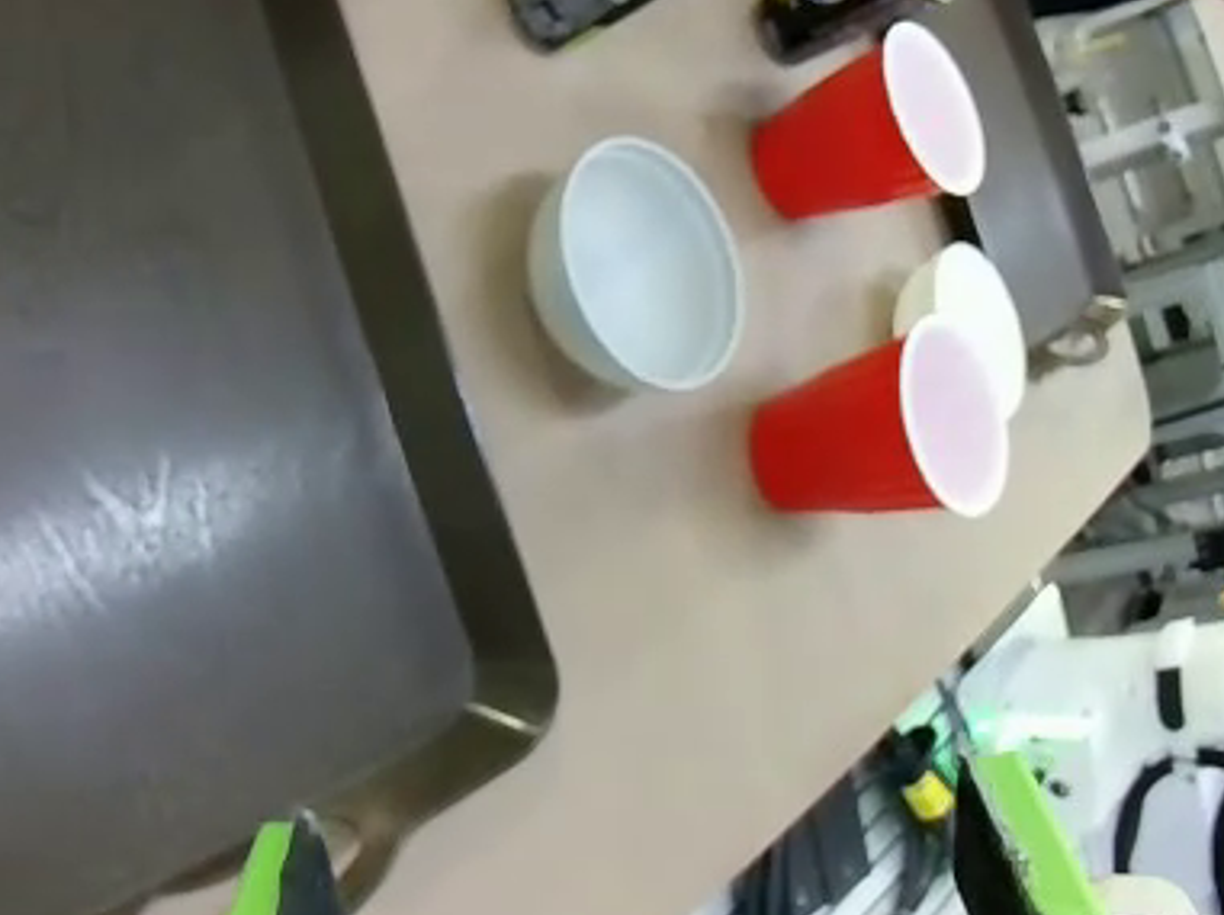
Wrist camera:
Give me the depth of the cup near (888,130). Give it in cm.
56.9
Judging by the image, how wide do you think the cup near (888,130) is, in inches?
3.1
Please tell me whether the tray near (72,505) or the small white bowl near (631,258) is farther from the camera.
small white bowl
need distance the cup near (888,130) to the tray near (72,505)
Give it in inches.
16.6
